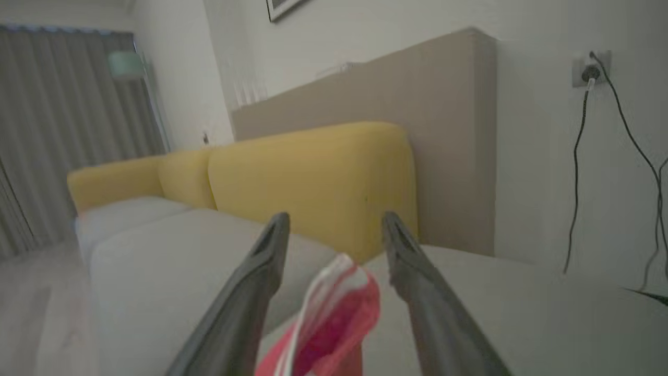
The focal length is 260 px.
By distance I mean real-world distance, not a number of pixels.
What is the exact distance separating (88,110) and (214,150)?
7.254 feet

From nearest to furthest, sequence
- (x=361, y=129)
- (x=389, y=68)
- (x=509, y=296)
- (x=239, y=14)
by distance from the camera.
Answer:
1. (x=509, y=296)
2. (x=361, y=129)
3. (x=389, y=68)
4. (x=239, y=14)

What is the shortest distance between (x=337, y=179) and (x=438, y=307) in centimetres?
67.2

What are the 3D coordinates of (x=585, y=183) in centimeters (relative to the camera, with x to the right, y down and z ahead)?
(77.0, -5.3, 75.3)

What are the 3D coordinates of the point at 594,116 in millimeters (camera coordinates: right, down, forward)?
(750, -241, 700)

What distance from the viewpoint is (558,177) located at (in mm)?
799

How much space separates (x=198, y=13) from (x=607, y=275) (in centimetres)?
244.2

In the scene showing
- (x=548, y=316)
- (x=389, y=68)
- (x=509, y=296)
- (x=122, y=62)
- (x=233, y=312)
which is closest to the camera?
(x=233, y=312)

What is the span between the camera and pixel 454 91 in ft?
2.388

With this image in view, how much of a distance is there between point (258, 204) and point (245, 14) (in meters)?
1.463

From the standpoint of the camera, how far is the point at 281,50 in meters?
1.567

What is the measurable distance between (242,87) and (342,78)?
1.049 metres

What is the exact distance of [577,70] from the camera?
0.700m

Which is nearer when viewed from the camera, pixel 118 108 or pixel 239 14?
pixel 239 14

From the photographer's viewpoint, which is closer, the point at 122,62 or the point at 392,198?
the point at 392,198

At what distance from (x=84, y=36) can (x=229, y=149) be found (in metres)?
2.706

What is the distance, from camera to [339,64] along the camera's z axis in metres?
1.296

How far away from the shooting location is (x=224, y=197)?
4.449 feet

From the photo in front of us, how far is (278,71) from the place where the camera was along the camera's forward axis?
163.9 cm

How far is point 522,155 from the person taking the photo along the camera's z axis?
854 millimetres

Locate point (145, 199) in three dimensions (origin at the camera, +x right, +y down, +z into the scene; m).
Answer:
(-1.411, -0.007, 1.878)

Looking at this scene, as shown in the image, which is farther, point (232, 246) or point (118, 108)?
point (118, 108)

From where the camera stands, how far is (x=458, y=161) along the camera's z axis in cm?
77.5
